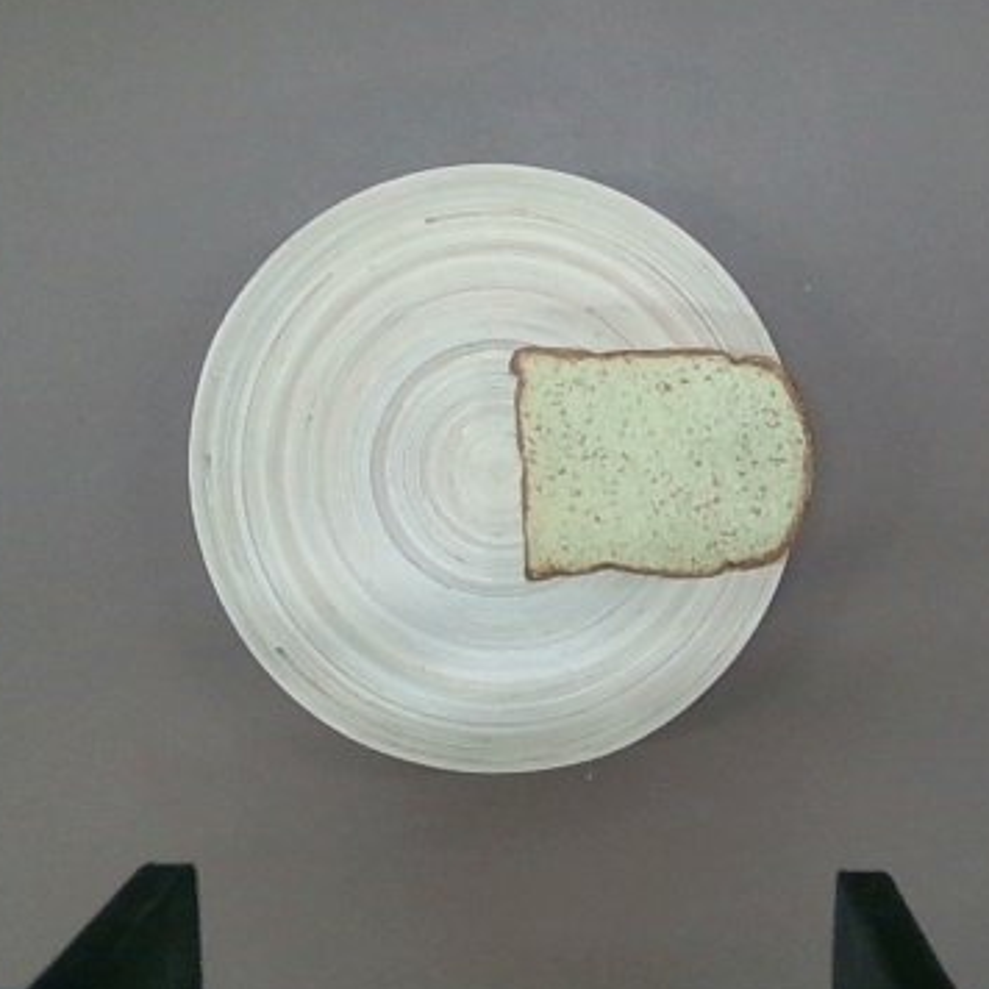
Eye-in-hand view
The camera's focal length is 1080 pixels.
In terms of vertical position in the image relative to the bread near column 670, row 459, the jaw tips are further down.
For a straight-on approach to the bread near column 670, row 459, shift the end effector 1.9 in right and 1.7 in up.
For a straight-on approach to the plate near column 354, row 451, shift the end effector 4.3 in left and 1.8 in up.
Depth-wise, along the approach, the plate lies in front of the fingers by 15.2 in.
